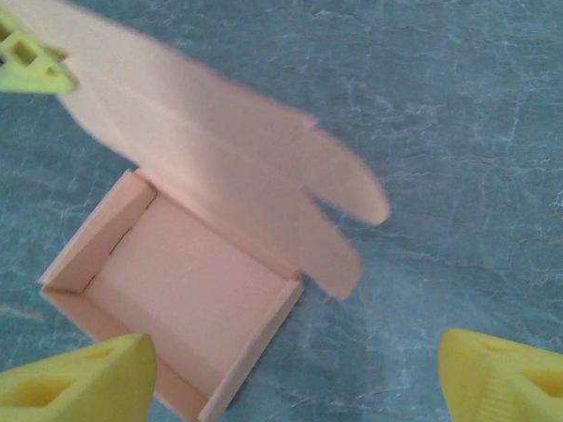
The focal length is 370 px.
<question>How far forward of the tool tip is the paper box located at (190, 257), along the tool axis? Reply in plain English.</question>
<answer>For the fingertips to be even with the paper box located at (190, 257), the arm must advance 0.172 metres.</answer>
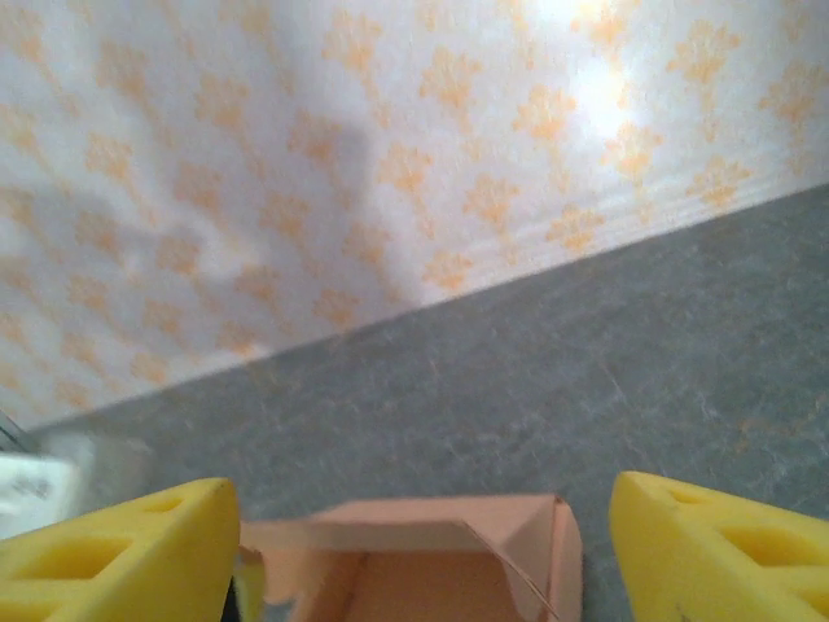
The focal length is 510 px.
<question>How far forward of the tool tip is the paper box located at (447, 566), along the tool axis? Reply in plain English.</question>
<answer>For the fingertips to be even with the paper box located at (447, 566), the arm must advance 0.145 metres.</answer>
